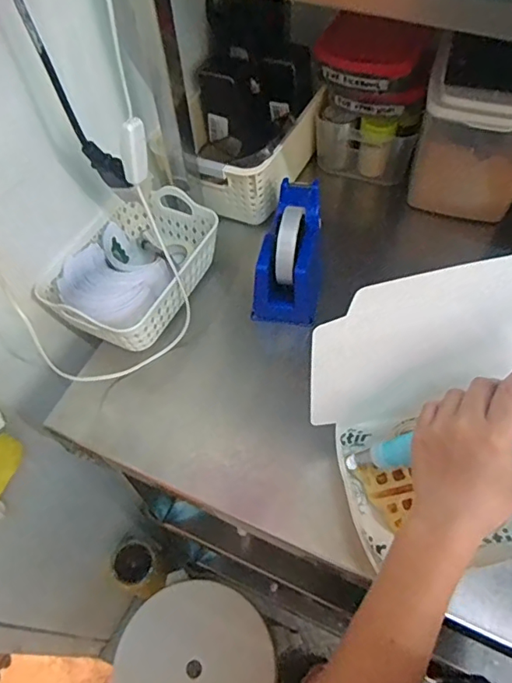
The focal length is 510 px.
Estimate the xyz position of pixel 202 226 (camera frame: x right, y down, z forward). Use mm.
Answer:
(-65, -141, 623)

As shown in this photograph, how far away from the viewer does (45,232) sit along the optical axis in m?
0.546

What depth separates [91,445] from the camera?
0.544m

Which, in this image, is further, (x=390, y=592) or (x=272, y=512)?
(x=272, y=512)

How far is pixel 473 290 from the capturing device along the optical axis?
0.387 meters

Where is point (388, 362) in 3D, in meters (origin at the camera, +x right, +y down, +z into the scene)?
(0.114, 0.018, 0.436)

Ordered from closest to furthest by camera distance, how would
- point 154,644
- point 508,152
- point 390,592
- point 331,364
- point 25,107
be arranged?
point 390,592, point 331,364, point 25,107, point 508,152, point 154,644

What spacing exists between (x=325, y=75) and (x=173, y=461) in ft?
1.656

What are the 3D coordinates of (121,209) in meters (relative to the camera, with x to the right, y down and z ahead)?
(-0.167, -0.164, 0.634)

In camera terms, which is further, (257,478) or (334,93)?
(334,93)

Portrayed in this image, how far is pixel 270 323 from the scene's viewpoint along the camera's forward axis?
603mm

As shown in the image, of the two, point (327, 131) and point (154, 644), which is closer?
point (327, 131)

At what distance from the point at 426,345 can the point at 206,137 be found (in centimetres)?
46.4

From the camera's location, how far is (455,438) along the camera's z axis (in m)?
0.369

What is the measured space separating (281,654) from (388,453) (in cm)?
55.5

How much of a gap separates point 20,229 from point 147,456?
0.903 feet

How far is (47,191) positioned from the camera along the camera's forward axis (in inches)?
20.77

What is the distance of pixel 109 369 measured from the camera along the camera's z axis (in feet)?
1.906

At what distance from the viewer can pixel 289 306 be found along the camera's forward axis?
0.579 metres

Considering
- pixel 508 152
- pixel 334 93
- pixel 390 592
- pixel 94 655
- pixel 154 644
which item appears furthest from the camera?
pixel 94 655

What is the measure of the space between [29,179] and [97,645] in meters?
1.016

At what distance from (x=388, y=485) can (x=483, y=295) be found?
0.623ft

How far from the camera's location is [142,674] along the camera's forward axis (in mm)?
773
